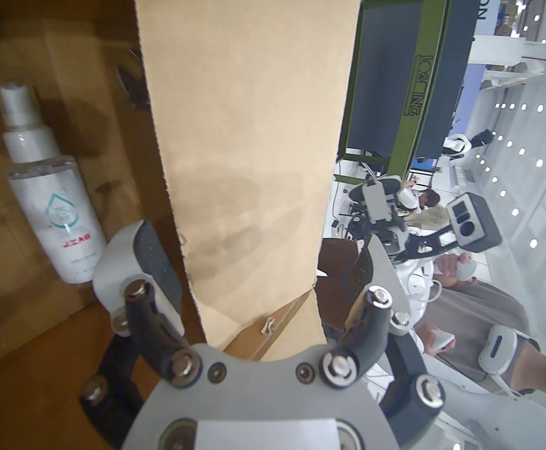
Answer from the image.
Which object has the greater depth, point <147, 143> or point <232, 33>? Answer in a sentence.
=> That would be point <147, 143>.
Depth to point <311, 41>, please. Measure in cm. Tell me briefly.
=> Somewhere near 10.6 cm.
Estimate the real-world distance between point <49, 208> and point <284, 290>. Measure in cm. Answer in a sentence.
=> They're about 17.8 cm apart.
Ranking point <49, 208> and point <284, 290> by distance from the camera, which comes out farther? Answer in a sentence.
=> The farther one is point <284, 290>.
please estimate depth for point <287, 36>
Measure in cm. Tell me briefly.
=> 9.8 cm, roughly.
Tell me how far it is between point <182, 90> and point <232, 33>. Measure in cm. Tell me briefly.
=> 3.3 cm or so.
